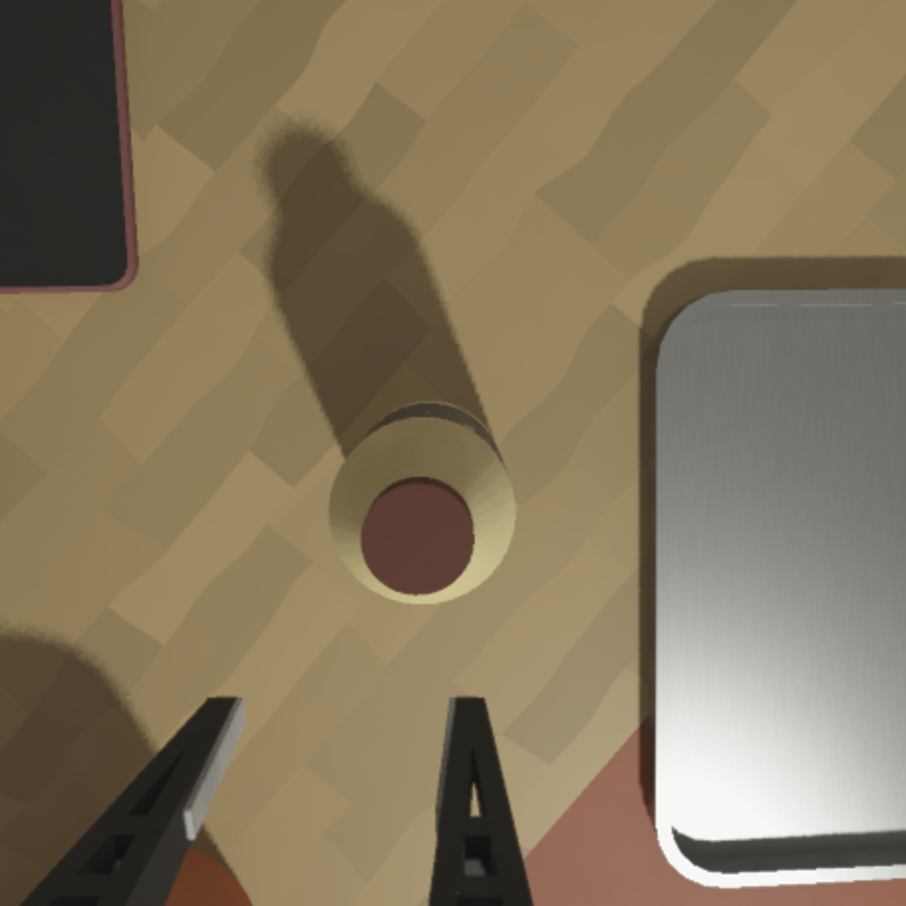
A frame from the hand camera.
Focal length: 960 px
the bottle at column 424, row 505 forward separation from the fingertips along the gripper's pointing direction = 114 mm
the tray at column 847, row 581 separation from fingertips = 296 mm
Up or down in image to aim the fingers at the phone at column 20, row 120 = up
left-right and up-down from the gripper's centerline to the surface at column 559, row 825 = right 39 mm, down 201 mm
